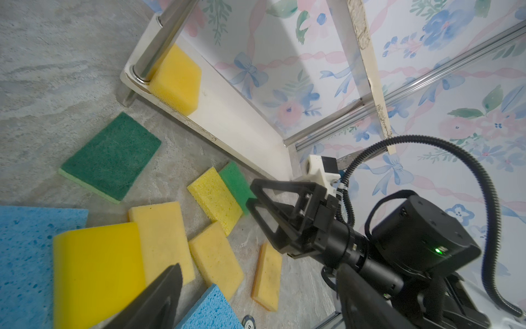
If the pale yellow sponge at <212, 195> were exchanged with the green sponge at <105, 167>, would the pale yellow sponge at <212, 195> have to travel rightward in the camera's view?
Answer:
no
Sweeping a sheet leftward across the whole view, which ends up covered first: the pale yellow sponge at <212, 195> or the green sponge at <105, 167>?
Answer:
the pale yellow sponge
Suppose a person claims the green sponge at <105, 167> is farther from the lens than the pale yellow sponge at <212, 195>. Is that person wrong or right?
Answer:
wrong
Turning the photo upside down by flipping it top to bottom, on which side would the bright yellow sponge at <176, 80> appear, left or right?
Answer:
left
